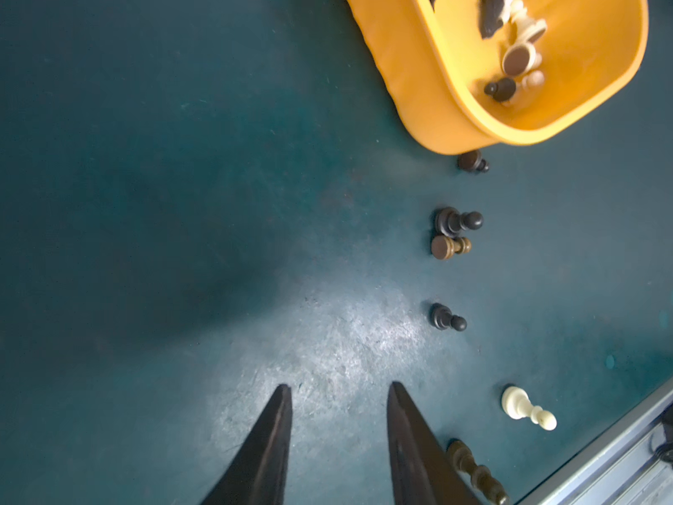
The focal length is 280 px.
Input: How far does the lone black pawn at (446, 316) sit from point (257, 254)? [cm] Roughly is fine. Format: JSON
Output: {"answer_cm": 13}
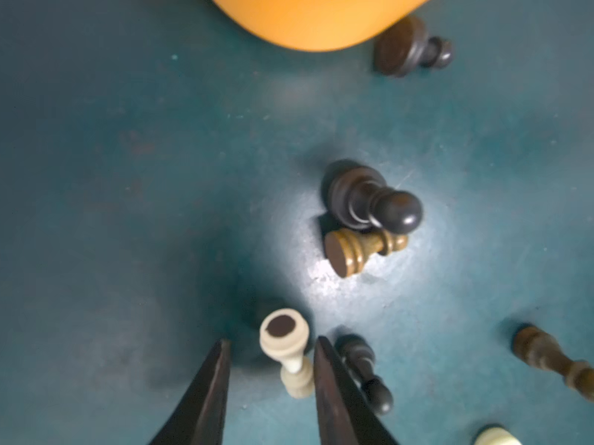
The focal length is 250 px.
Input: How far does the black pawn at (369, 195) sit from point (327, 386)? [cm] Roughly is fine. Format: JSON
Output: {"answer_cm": 5}
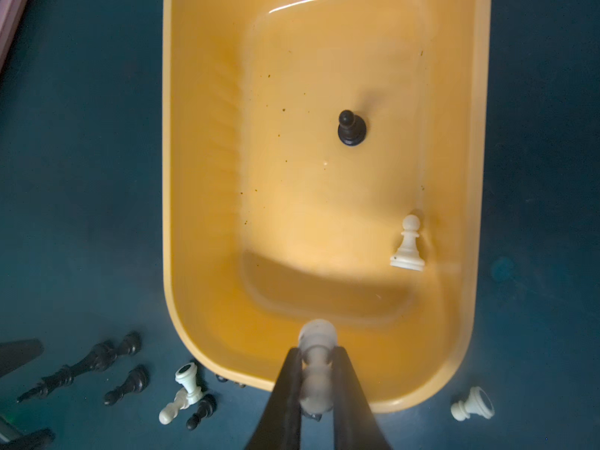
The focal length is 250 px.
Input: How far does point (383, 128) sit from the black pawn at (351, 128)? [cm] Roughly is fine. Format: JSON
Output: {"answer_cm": 3}
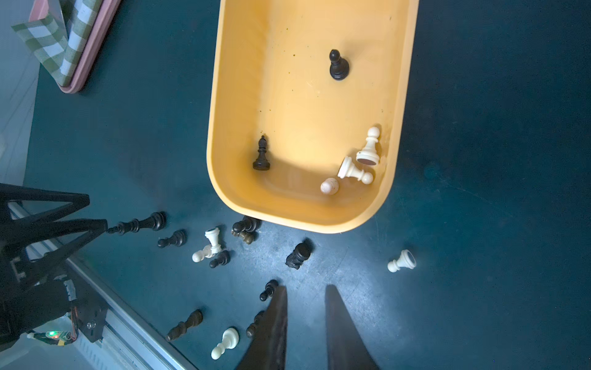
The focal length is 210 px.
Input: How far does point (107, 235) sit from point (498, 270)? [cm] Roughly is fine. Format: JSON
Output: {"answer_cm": 54}
